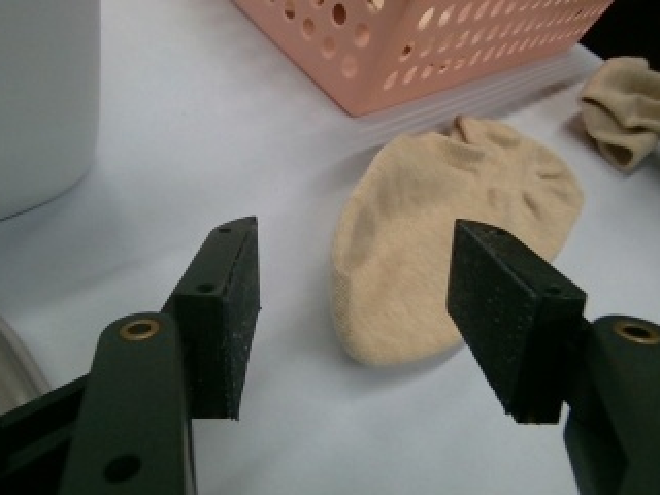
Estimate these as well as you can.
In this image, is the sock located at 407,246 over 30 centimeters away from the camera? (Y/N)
N

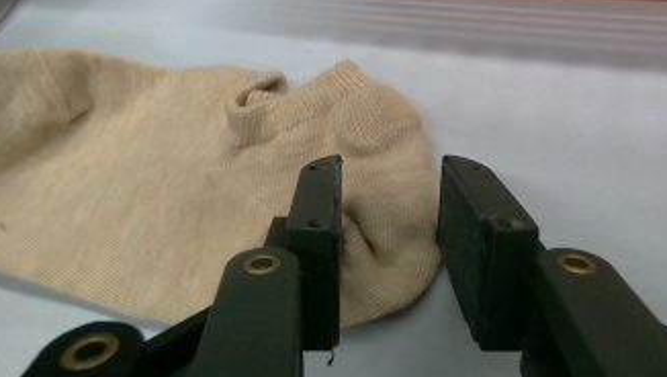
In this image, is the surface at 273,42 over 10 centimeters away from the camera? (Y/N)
Y

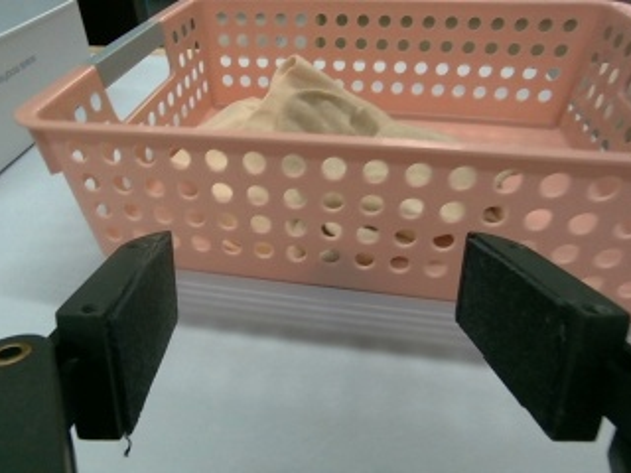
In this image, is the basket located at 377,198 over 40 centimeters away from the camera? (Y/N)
N

